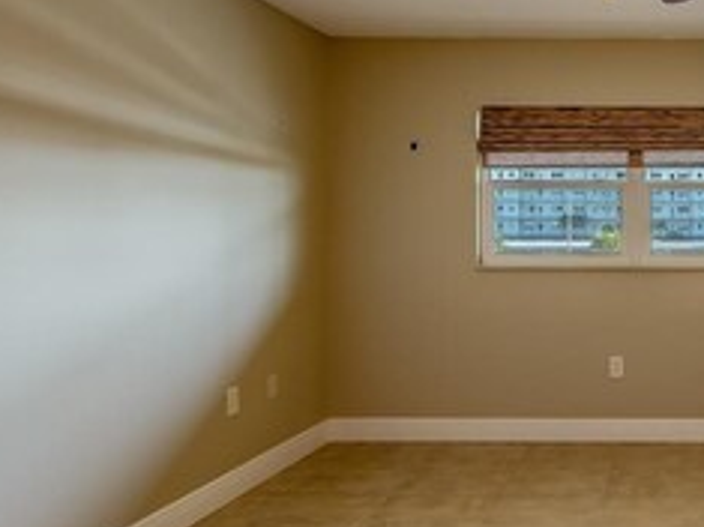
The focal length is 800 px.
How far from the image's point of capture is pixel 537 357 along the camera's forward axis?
4339 millimetres

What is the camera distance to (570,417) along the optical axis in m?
4.29

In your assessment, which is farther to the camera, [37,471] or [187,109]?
[187,109]

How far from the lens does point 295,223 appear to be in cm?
429

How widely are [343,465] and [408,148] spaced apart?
1.72 m

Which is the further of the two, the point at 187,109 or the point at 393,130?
the point at 393,130

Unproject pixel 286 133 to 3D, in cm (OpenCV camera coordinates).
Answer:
(-28, -66, 416)

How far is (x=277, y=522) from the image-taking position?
346 centimetres

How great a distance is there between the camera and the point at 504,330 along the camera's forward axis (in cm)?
439

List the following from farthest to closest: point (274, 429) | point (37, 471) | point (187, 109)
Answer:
point (274, 429), point (187, 109), point (37, 471)

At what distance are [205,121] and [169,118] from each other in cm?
24

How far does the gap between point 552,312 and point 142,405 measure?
2.15 m

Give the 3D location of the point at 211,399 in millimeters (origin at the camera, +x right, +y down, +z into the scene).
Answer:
(-534, 563, 3640)

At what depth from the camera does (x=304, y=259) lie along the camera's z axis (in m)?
4.39

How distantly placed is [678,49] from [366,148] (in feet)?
5.97

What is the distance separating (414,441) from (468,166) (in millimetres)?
1548

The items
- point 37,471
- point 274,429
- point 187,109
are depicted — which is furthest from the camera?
point 274,429

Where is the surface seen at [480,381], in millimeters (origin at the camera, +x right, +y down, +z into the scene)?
(744, 656, 4431)

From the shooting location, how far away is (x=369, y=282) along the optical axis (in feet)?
15.0

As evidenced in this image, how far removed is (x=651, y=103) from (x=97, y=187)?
276 cm

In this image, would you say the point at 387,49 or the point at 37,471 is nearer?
the point at 37,471

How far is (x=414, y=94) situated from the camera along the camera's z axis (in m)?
4.46

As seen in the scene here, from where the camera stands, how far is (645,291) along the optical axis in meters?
4.17
